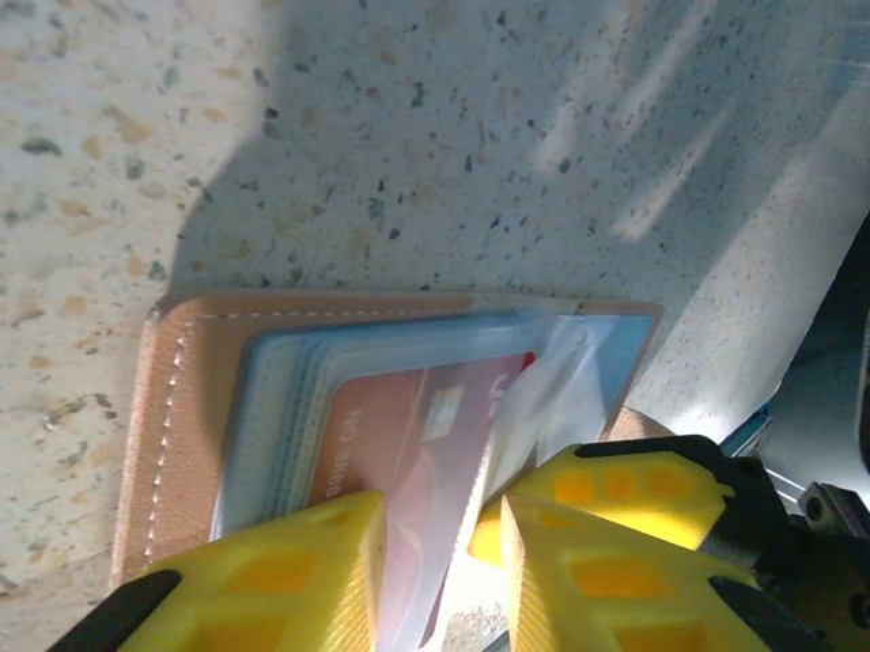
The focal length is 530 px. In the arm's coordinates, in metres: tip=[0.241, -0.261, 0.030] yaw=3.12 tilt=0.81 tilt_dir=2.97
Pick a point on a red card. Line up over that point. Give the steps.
Red card: at (394, 448)
Spot straight below the gripper: (395, 480)
Offset right in the picture ~ 0.001 m
Offset up in the picture ~ 0.008 m
Picture right, in the arm's axes = (cos(yaw), sin(yaw)) = (cos(3.12), sin(3.12)) = (-1.000, 0.022)
Picture up, in the arm's axes = (-sin(yaw), cos(yaw)) = (-0.022, -1.000)
Move = offset right * picture right + offset up * picture up = 0.001 * (-1.000, 0.022) + 0.008 * (-0.022, -1.000) = (-0.001, -0.008) m
Target = tip + move = (0.241, -0.261) + (-0.001, -0.008) = (0.240, -0.269) m
Length of the move = sqrt((-0.001)**2 + (-0.008)**2) = 0.008 m
Lined up to begin with (within 0.02 m)? 0.008 < 0.02, so yes
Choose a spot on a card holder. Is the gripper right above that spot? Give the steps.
Card holder: at (157, 435)
Spot straight below the gripper: (395, 480)
Offset right in the picture ~ -0.034 m
Offset up in the picture ~ 0.031 m
Picture right, in the arm's axes = (cos(yaw), sin(yaw)) = (cos(3.12), sin(3.12)) = (-1.000, 0.022)
Picture up, in the arm's axes = (-sin(yaw), cos(yaw)) = (-0.022, -1.000)
Move = offset right * picture right + offset up * picture up = -0.034 * (-1.000, 0.022) + 0.031 * (-0.022, -1.000) = (0.033, -0.032) m
Target = tip + move = (0.241, -0.261) + (0.033, -0.032) = (0.274, -0.293) m
Length of the move = sqrt(0.033**2 + (-0.032)**2) = 0.046 m
Lined up (within 0.02 m)? 0.046 >= 0.02, so no
